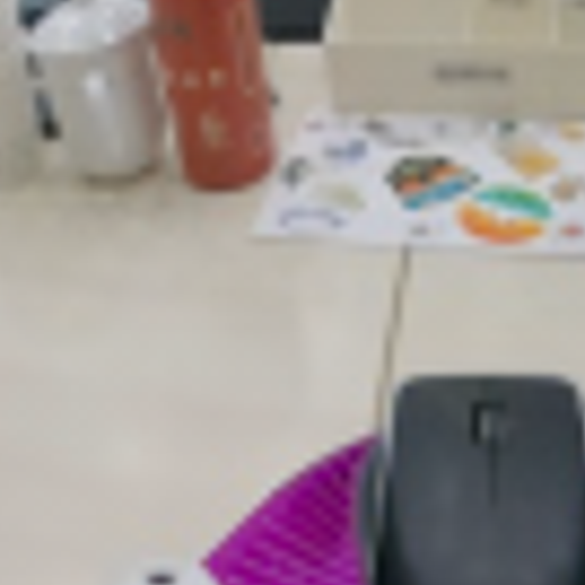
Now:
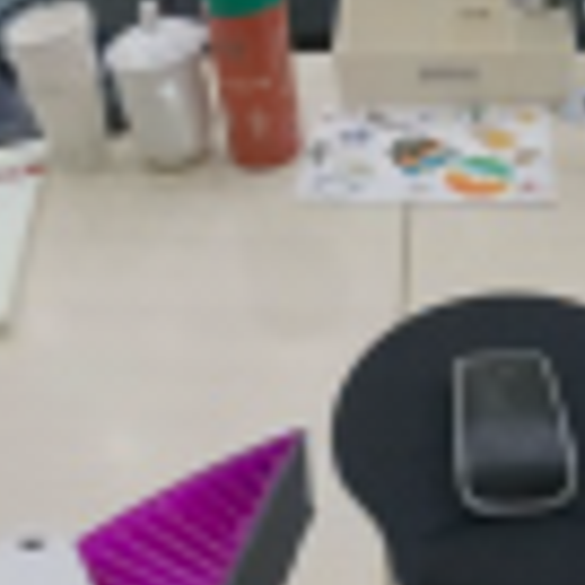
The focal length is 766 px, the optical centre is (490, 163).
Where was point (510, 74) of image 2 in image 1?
[553, 77]
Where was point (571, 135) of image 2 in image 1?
out of view
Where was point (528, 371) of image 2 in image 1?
[558, 534]
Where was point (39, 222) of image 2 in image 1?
out of view
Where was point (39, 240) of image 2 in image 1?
out of view
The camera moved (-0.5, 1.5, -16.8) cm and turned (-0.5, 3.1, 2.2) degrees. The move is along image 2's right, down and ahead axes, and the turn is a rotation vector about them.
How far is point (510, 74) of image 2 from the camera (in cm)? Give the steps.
Same point in image 1: (553, 77)
Lens distortion: small
With the camera's turn undone = (553, 77) rotated by (0.5, -3.1, -2.2) degrees = (508, 69)
Parallax in y = 69 - 74 = -5 px, too small to triangulate
Depth by eye ~ 70.4 cm
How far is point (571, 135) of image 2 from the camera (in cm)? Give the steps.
Same point in image 1: out of view, so can't triangulate
Depth by eye ~ 67.8 cm
